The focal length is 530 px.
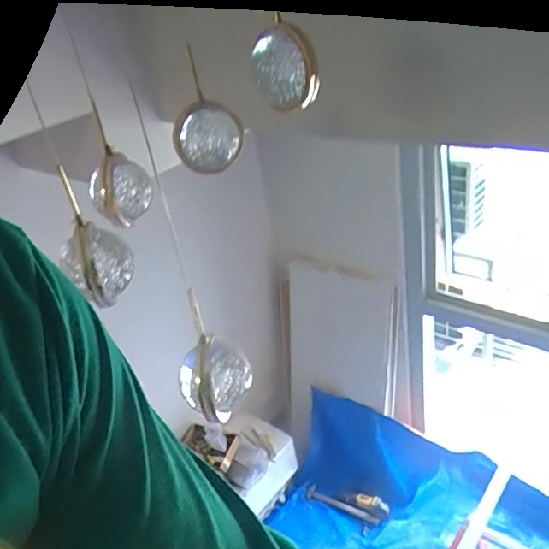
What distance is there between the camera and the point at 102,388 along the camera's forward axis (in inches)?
10.22

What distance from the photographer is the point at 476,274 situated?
2.60 meters

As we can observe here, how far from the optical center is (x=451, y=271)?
2719mm

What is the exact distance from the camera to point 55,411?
0.753ft

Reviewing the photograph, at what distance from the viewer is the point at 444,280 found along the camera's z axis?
280.5 centimetres

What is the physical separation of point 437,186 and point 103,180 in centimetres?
133.9

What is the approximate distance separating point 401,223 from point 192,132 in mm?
1413

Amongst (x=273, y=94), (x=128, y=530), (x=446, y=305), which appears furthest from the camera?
(x=446, y=305)

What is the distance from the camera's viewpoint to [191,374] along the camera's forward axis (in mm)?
663

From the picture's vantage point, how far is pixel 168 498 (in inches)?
10.37

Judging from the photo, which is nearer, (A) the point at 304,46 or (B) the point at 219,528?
(B) the point at 219,528

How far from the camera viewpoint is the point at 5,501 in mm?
211

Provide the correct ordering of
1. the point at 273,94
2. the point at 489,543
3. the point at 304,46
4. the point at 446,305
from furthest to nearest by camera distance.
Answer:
the point at 446,305 → the point at 489,543 → the point at 273,94 → the point at 304,46

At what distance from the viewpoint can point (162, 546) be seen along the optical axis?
25.5cm

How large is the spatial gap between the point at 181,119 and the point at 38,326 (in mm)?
671

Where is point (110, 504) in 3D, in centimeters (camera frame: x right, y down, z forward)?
(-7.7, 10.9, 25.1)

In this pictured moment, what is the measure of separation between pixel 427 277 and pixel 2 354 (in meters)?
2.25

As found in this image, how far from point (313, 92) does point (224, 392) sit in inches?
16.41

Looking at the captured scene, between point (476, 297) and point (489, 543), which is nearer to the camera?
point (489, 543)

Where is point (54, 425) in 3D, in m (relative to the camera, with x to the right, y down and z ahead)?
(-0.095, 0.065, 0.229)

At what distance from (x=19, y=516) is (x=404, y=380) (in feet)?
8.80

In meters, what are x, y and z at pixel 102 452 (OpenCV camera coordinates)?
(-0.082, 0.085, 0.254)

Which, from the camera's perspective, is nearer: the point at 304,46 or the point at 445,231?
the point at 304,46
